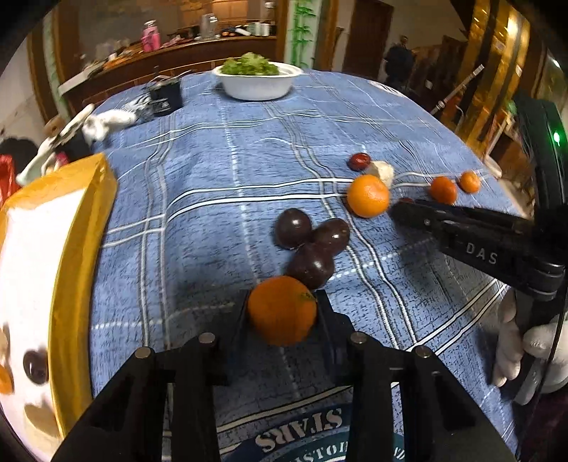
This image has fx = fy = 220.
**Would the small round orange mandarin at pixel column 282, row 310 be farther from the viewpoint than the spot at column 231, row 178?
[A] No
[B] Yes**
A

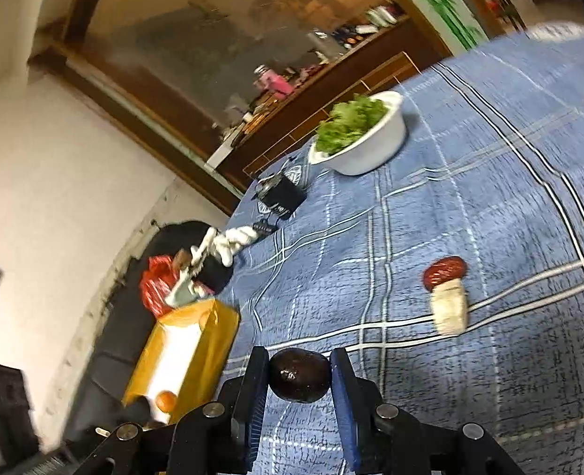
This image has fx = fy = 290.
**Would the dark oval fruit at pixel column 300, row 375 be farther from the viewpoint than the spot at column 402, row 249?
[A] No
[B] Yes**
A

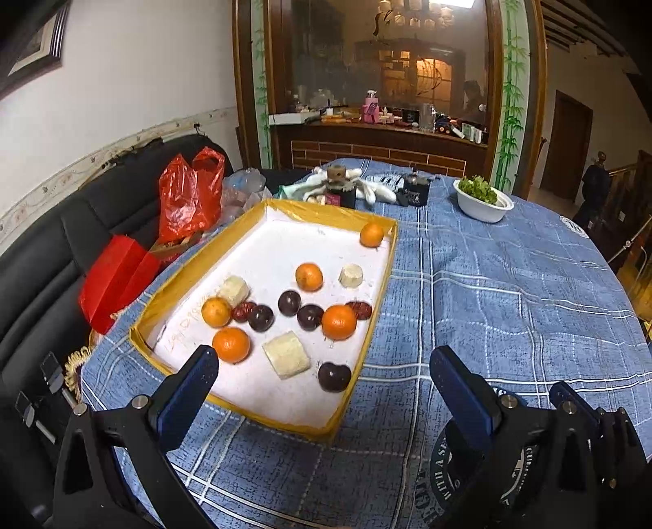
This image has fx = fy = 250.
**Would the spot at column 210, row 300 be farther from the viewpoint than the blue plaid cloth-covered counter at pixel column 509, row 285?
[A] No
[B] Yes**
A

